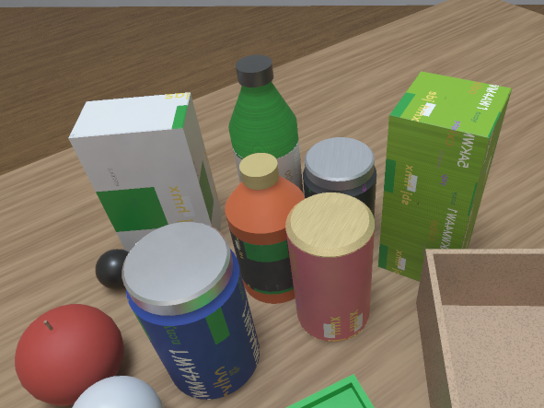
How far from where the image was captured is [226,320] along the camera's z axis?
1.065 ft

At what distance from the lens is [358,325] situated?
0.400m

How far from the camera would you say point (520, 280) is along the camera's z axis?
38.6 centimetres

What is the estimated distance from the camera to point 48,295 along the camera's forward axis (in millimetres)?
487

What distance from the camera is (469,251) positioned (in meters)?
0.371

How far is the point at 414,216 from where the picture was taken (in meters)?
0.395

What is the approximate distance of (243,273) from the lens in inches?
17.23

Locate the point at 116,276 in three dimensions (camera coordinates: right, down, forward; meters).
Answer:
(-0.146, 0.069, 0.456)

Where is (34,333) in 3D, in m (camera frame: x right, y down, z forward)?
(-0.179, 0.098, 0.367)

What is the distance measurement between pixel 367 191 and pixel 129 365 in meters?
0.262

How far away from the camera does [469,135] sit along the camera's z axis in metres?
0.321

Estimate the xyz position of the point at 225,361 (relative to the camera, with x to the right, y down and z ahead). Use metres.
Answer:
(-0.034, 0.116, 0.350)

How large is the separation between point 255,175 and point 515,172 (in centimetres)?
34.2

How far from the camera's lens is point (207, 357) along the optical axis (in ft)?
1.106
